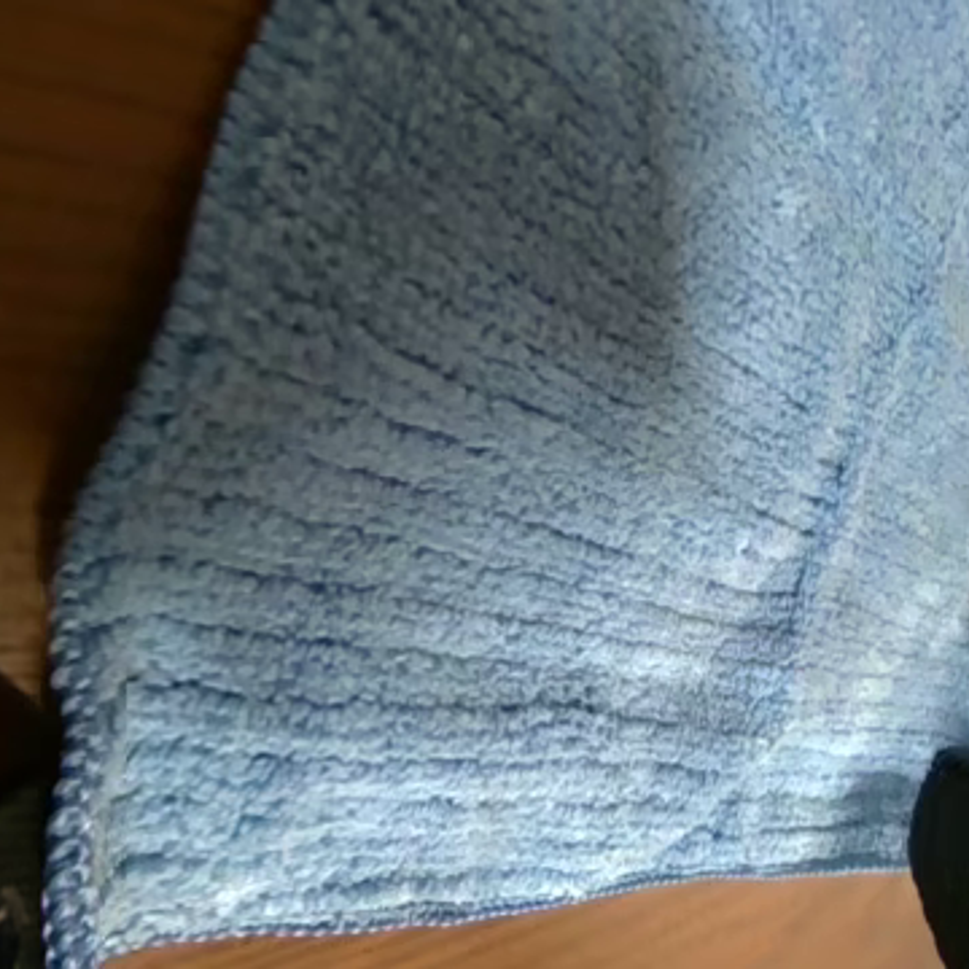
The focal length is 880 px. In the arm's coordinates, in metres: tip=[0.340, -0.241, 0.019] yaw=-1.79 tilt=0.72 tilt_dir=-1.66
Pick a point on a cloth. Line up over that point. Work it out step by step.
Cloth: at (633, 461)
Where the gripper would land: (340, 690)
Gap right in the picture ≈ 0.057 m
Gap up in the picture ≈ 0.018 m
Picture right, in the arm's axes = (cos(yaw), sin(yaw)) = (cos(-1.79), sin(-1.79)) = (-0.217, -0.976)
Picture up, in the arm's axes = (-sin(yaw), cos(yaw)) = (0.976, -0.217)
Move = gap right * picture right + gap up * picture up = 0.057 * (-0.217, -0.976) + 0.018 * (0.976, -0.217) = (0.005, -0.060) m
New position = tip + move = (0.340, -0.241) + (0.005, -0.060) = (0.345, -0.301) m
Length of the move = sqrt(0.005^2 + (-0.060)^2) = 0.060 m
Lined up already (within 0.02 m)? 0.060 >= 0.02, so no
